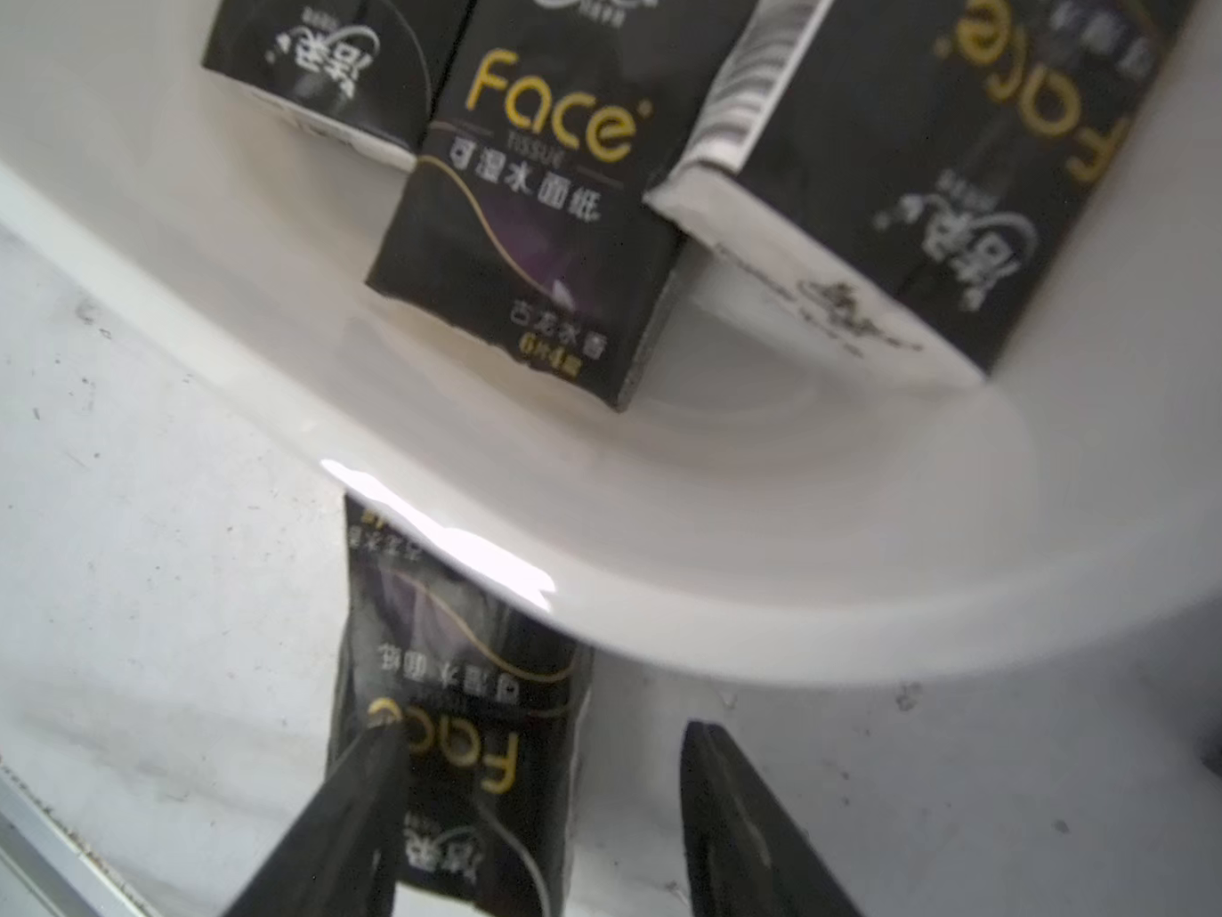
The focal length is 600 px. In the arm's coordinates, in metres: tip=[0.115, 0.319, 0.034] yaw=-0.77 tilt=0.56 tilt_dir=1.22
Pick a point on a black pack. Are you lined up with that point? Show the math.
Black pack: at (527, 244)
Going straight down, the gripper lands at: (550, 759)
Error right in the picture ≈ -0.003 m
Error up in the picture ≈ 0.075 m
Picture right, in the arm's axes = (cos(yaw), sin(yaw)) = (cos(-0.77), sin(-0.77)) = (0.718, -0.696)
Picture up, in the arm's axes = (-sin(yaw), cos(yaw)) = (0.696, 0.718)
Move = error right × picture right + error up × picture up = -0.003 × (0.718, -0.696) + 0.075 × (0.696, 0.718) = (0.050, 0.056) m
Target = tip + move = (0.115, 0.319) + (0.050, 0.056) = (0.165, 0.375) m
Distance to move = √(0.050² + 0.056²) = 0.075 m
Lined up (within 0.02 m)? 0.075 ≥ 0.02, so no
